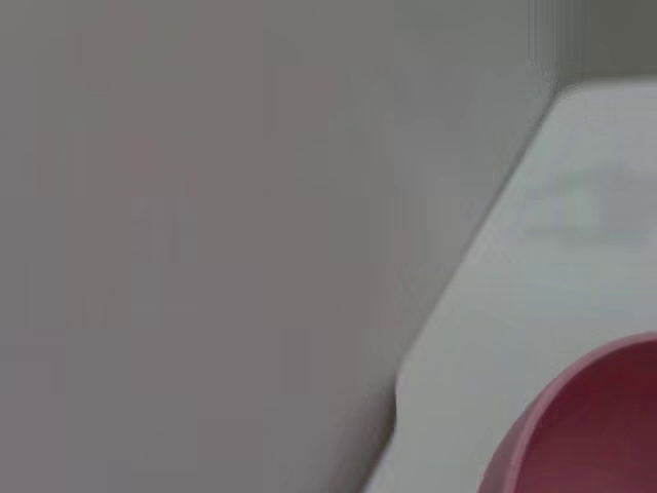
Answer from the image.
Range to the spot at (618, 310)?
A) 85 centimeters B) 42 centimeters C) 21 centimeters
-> B
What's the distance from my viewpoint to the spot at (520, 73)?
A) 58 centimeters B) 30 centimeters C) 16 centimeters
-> A
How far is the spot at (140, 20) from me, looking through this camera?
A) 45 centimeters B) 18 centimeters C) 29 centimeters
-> C
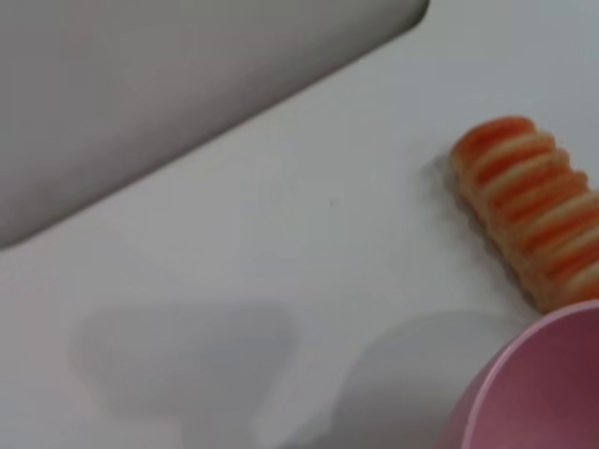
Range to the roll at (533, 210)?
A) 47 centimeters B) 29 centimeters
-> B
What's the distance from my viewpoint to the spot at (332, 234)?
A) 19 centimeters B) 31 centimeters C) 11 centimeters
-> B
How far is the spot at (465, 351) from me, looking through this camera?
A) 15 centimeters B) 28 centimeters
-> B
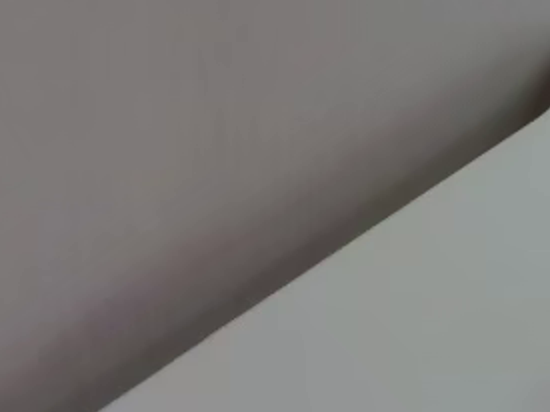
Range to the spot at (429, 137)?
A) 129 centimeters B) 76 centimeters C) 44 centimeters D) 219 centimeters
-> C
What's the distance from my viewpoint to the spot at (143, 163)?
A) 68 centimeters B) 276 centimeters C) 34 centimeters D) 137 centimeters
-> C
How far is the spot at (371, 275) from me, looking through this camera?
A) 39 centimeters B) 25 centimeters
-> A
